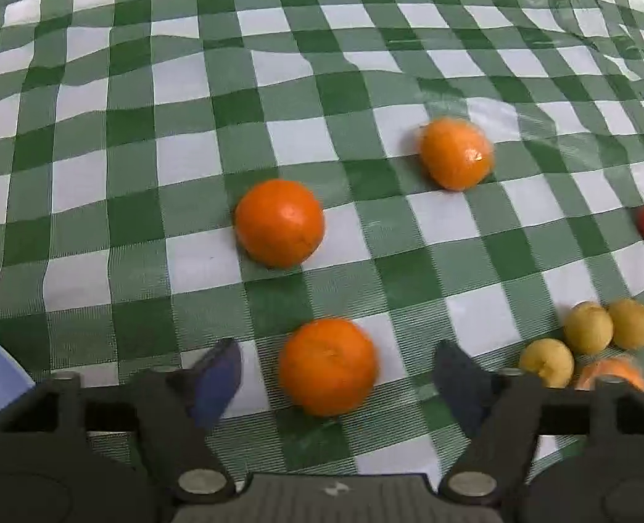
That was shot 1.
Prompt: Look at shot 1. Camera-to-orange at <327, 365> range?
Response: Roughly 0.161 m.

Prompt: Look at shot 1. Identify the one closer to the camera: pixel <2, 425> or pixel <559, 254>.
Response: I'd say pixel <2, 425>.

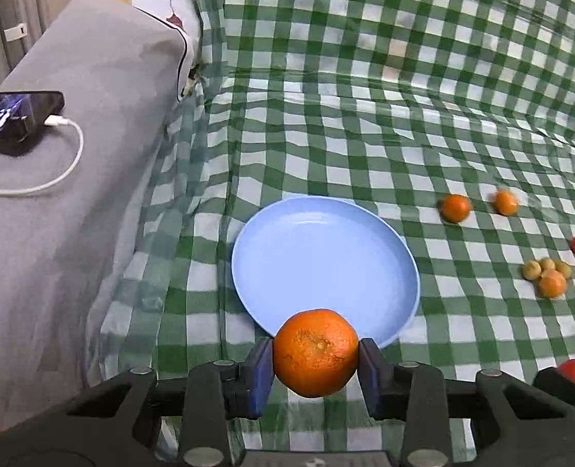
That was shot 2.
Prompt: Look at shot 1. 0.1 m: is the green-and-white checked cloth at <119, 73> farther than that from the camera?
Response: yes

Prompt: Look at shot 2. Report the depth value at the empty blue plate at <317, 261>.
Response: 0.406 m or so.

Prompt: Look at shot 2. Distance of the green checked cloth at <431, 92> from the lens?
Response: That's 0.665 m.

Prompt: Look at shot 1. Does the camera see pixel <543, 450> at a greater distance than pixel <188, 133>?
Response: no

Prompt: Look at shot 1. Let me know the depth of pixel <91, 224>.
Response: Somewhere near 0.201 m.

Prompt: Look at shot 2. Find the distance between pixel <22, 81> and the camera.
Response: Its depth is about 0.310 m.

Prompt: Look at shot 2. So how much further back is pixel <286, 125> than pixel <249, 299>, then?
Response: 0.189 m farther.

